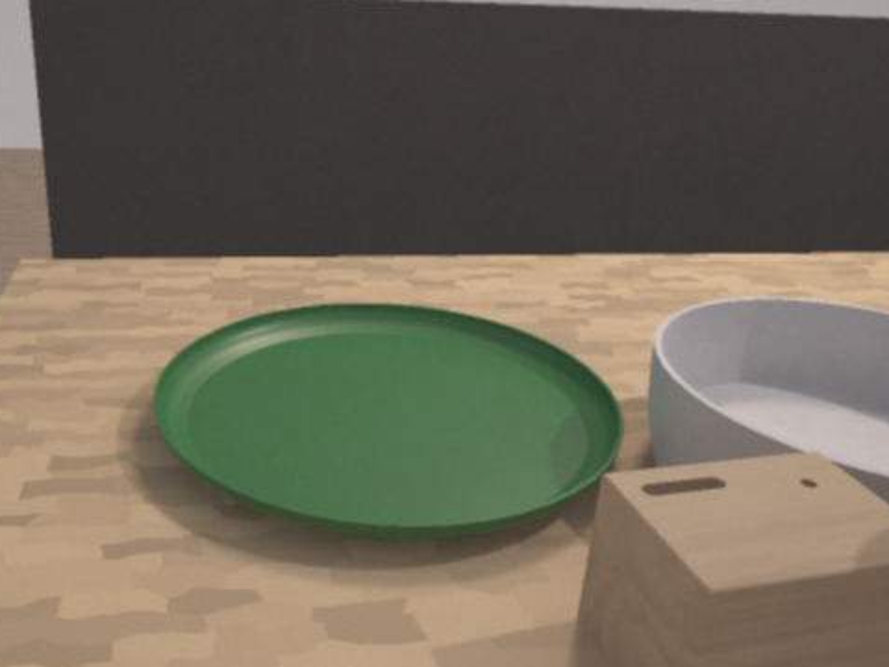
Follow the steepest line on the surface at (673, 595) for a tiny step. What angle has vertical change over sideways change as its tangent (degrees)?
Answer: 90
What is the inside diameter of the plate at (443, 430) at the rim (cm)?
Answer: 18.2
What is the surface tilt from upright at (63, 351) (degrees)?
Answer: 90
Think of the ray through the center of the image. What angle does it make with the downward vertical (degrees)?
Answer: 67
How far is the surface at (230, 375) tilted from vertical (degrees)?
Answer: 90
